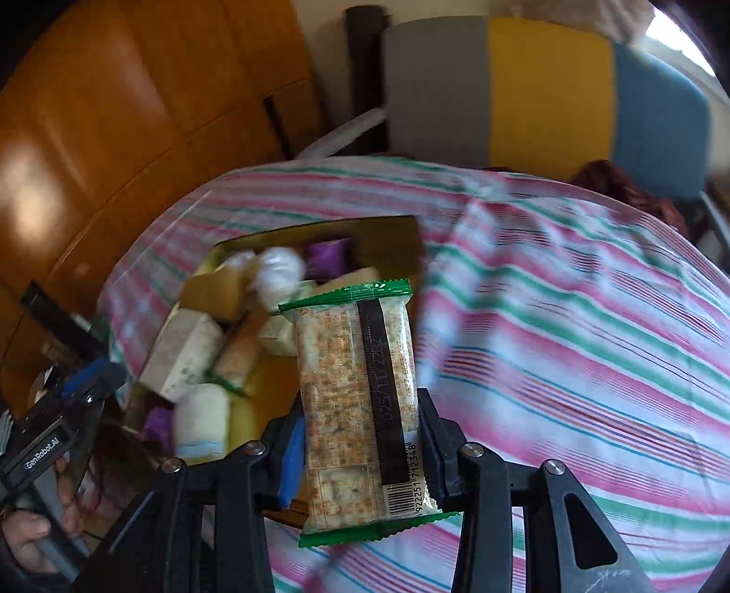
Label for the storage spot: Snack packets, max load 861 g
From this vantage point, how far off is the surface at 171,442, in mm? Return JSON.
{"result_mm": 195}
Length of the straight line joining the surface at 586,367 and the surface at 598,320, in mm? Return JSON.
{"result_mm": 59}
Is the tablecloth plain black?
No, it is white with coloured stripes.
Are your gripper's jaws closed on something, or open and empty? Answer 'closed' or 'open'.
Closed
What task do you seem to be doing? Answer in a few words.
Moving a snack packet into or out of a box
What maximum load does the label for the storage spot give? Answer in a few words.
861 g
Looking at this photo, what's the depth of the cracker pack at 361,403, in mm? Return JSON.
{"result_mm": 101}
